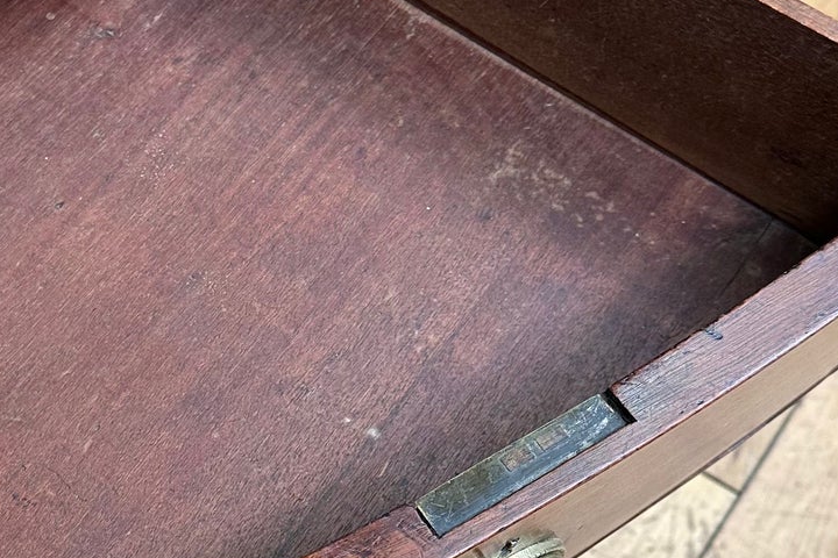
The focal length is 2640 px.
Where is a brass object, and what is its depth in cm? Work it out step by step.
Pixel: (520, 463)
Edges: (424, 520), (618, 406)
Span in the image = √((618 - 424)² + (520 - 406)²) = 225 px
Real span ≈ 7.0 cm
Distance from the camera = focal length · real span / span in the image = 2640 · 7.0 / 225 = 82.1 cm
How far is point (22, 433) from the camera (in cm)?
92.5
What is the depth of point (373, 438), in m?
0.925
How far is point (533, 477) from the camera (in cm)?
82.2
